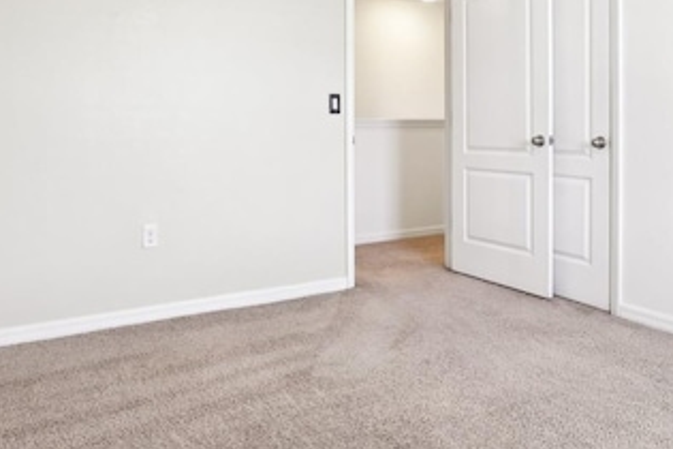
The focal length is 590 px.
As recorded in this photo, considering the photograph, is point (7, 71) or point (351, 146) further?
point (351, 146)

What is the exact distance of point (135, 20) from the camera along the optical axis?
9.51 ft

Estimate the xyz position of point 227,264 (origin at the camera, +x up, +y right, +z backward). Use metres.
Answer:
(-0.20, -0.59, -3.32)

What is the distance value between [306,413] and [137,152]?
1.60 m

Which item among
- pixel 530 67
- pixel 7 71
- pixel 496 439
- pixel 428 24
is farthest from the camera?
pixel 428 24

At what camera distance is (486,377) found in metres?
2.41

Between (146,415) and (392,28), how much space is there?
167 inches

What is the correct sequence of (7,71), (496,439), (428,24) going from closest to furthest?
(496,439), (7,71), (428,24)

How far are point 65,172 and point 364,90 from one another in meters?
3.10

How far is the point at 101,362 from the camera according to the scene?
104 inches

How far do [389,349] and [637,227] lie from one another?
140cm

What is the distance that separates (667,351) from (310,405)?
1590 millimetres

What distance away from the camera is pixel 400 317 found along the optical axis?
3.16 metres

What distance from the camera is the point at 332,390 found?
2.32 meters

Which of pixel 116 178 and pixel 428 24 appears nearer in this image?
pixel 116 178

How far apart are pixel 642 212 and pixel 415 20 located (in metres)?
3.30

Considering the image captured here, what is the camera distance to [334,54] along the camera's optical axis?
3.44m

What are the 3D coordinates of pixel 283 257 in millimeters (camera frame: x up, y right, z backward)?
(-170, -301, -3481)

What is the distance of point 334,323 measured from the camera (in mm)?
3079

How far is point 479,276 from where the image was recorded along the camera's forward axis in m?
3.86

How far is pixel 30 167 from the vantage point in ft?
9.15

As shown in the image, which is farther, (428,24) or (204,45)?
(428,24)

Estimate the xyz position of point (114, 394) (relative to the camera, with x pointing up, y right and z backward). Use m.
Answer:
(-0.61, -0.81, -2.33)
